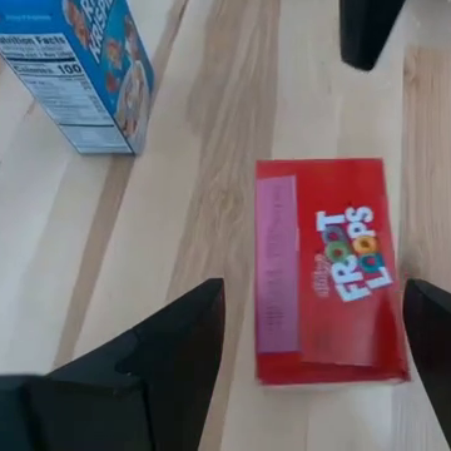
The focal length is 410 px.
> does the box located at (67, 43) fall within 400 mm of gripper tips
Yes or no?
yes
